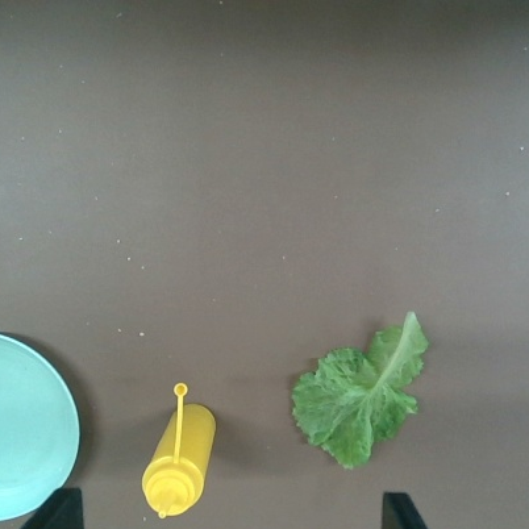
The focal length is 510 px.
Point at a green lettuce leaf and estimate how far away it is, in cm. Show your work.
Location: (353, 404)
Edge pixels: (309, 440), (425, 339)
Apparent size = √((425 - 309)² + (440 - 339)²) = 154 px
Real size ≈ 15.8 cm
Depth = focal length · real size / apparent size = 510 · 15.8 / 154 = 52.3 cm
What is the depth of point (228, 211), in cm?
50.6
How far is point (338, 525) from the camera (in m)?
0.555
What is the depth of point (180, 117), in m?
0.493
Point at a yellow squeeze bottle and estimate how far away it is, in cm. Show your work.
Location: (175, 474)
Edge pixels: (158, 445), (207, 463)
Apparent size = √((207 - 158)² + (463 - 445)²) = 52 px
Real size ≈ 4.3 cm
Depth = focal length · real size / apparent size = 510 · 4.3 / 52 = 42.2 cm
